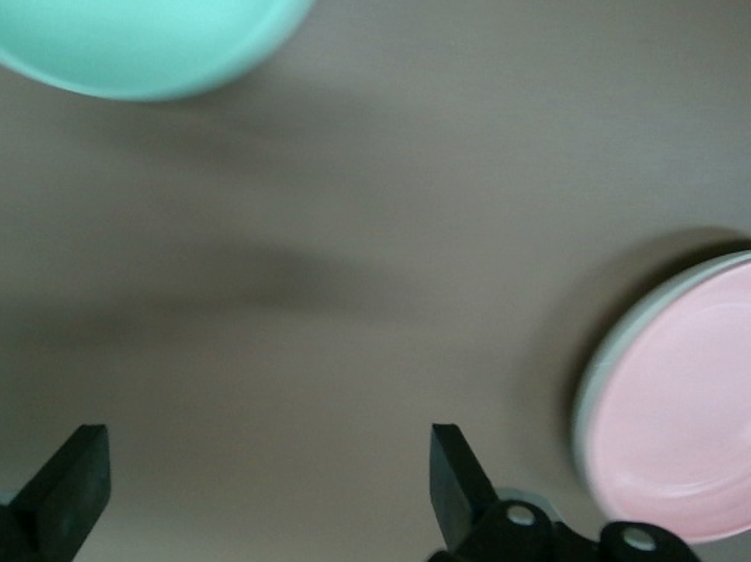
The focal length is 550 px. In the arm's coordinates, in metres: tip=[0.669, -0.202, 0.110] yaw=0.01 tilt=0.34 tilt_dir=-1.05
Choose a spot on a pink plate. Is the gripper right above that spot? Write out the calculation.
Pink plate: at (661, 432)
Going straight down, the gripper lands at: (244, 270)
Error right in the picture ≈ 0.252 m
Error up in the picture ≈ -0.128 m
Picture right, in the arm's axes = (cos(yaw), sin(yaw)) = (cos(0.01), sin(0.01)) = (1.000, 0.010)
Picture up, in the arm's axes = (-sin(yaw), cos(yaw)) = (-0.010, 1.000)
Move = error right × picture right + error up × picture up = 0.252 × (1.000, 0.010) + (-0.128) × (-0.010, 1.000) = (0.253, -0.125) m
Target = tip + move = (0.669, -0.202) + (0.253, -0.125) = (0.922, -0.327) m
Length of the move = √(0.253² + (-0.125)²) = 0.282 m
Lined up (within 0.02 m)? 0.282 ≥ 0.02, so no
